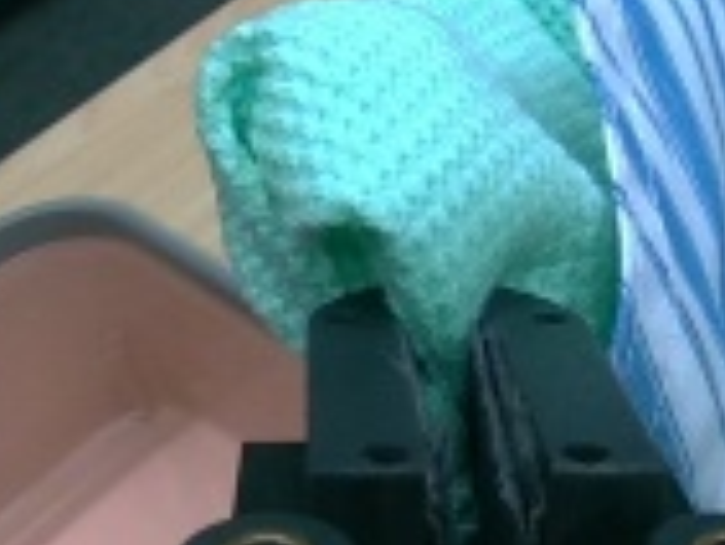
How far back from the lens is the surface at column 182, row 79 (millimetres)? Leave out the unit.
507
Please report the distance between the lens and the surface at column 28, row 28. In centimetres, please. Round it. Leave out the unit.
184
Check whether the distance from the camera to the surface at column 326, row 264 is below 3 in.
no
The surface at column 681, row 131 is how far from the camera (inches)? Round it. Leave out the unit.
5
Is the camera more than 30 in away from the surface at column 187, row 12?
yes
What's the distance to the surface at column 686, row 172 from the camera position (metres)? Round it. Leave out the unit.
0.12
